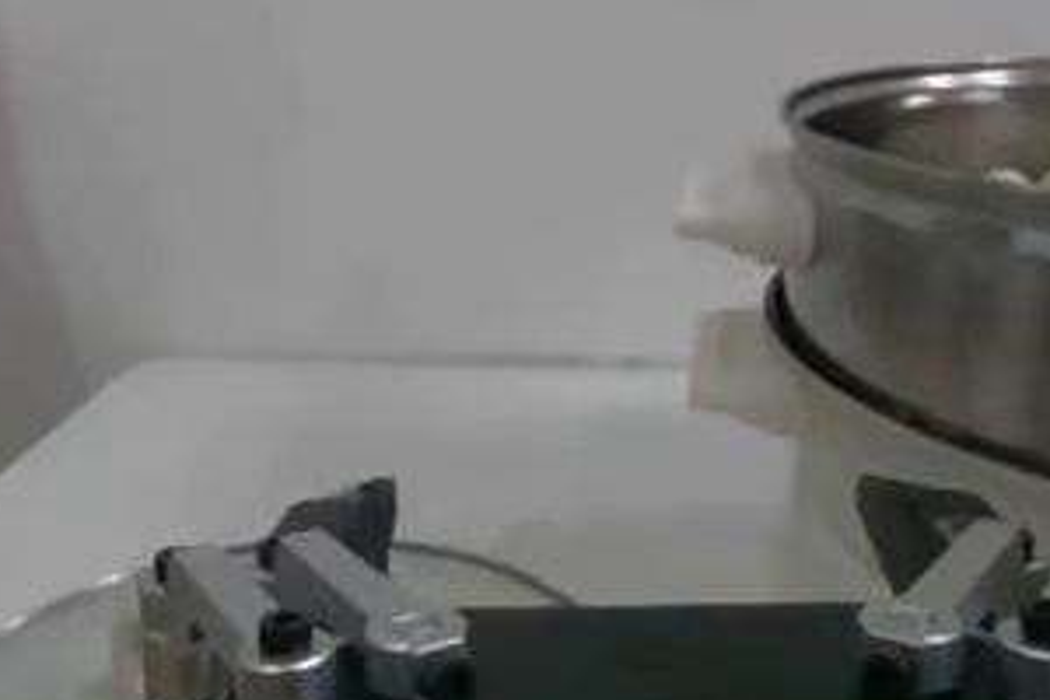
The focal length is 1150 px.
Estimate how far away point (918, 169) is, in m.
0.304
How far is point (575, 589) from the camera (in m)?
0.502
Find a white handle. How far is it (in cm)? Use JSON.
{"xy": [743, 211], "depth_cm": 36.7}
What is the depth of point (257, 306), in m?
0.760
